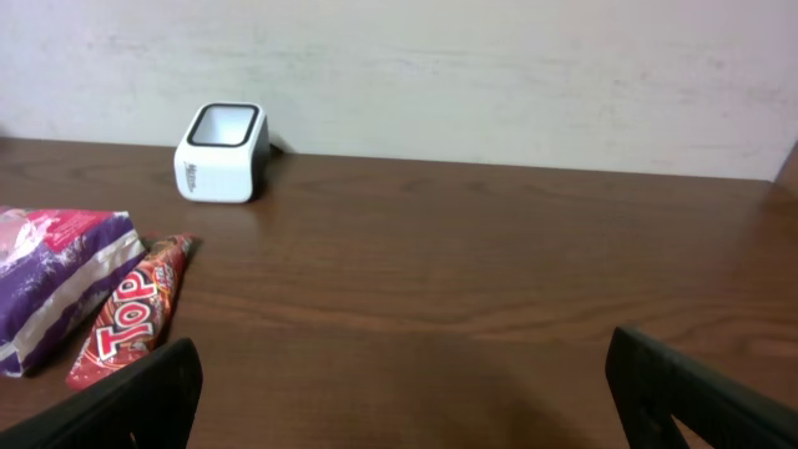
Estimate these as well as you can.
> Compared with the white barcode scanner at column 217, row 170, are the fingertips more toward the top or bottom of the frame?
bottom
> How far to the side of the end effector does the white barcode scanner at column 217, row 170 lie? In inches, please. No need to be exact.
8 to the left
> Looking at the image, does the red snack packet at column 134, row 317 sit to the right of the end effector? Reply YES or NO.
NO
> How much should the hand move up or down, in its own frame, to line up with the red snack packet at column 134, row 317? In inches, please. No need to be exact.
4 down
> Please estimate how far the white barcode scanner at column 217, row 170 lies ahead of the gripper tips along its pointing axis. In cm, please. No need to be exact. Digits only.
36
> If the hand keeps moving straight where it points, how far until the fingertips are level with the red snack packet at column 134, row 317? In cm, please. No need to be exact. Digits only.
17
